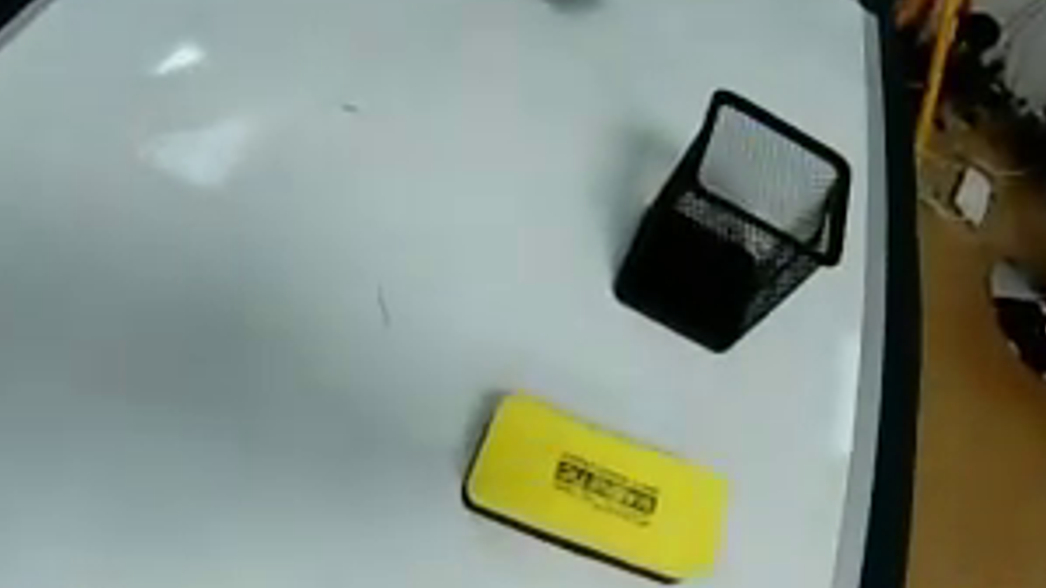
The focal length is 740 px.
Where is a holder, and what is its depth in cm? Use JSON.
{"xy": [732, 218], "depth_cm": 30.5}
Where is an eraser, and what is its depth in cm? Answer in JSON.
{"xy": [599, 484], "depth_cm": 30.2}
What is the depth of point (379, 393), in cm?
32.0
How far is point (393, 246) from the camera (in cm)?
36.0
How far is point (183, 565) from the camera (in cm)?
25.9
